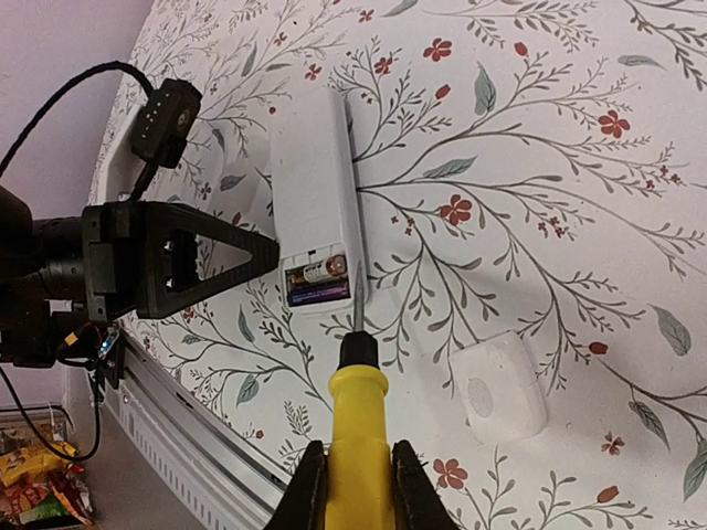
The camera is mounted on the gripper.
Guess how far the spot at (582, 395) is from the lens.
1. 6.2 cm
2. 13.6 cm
2

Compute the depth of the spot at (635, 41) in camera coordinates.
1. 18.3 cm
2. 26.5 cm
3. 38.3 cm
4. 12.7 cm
4

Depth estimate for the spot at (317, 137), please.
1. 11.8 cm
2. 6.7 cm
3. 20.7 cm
3

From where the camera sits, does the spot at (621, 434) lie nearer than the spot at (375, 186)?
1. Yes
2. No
1

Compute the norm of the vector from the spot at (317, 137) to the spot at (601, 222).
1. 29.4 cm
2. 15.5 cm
2

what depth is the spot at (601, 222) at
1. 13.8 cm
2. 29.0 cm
1

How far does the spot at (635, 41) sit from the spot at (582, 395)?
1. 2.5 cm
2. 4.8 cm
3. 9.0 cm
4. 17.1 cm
4

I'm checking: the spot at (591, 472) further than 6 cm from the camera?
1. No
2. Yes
2

